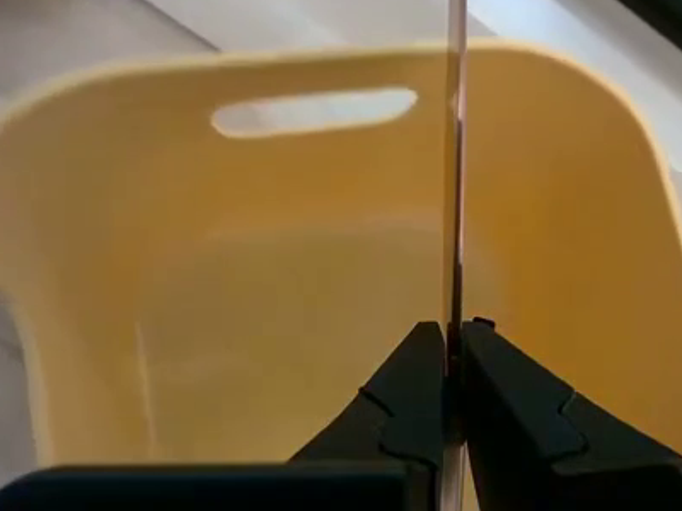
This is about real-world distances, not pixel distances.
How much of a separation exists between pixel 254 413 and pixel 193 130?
0.087 m

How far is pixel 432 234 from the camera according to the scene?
18.9 cm

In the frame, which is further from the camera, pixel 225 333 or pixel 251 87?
pixel 225 333

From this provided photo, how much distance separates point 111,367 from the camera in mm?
160

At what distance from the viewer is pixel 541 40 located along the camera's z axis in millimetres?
217

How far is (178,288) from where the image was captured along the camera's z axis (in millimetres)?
175

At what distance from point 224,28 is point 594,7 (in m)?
0.152

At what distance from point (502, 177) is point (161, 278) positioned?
10.8 cm

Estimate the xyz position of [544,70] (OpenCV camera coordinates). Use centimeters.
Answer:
(4.8, -4.3, 12.5)

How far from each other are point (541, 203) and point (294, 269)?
8.1 cm

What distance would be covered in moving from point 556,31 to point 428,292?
0.125 meters

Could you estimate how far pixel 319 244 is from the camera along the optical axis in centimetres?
18.5

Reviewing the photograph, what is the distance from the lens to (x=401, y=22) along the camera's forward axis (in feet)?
0.691

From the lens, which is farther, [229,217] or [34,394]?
[229,217]

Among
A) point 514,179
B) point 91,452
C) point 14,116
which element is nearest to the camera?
point 14,116

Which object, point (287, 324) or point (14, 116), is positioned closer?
point (14, 116)

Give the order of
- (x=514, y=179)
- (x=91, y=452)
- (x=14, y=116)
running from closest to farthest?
(x=14, y=116) < (x=91, y=452) < (x=514, y=179)

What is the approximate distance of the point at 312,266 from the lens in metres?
0.183

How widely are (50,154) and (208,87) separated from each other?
3.3 centimetres

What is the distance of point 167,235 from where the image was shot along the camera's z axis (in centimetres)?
17.0

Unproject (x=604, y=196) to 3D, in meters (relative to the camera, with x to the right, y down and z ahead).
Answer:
(0.070, -0.016, 0.140)

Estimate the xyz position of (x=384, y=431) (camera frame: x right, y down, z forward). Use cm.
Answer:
(0.5, 2.0, 6.4)

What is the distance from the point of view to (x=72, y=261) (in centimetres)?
14.2
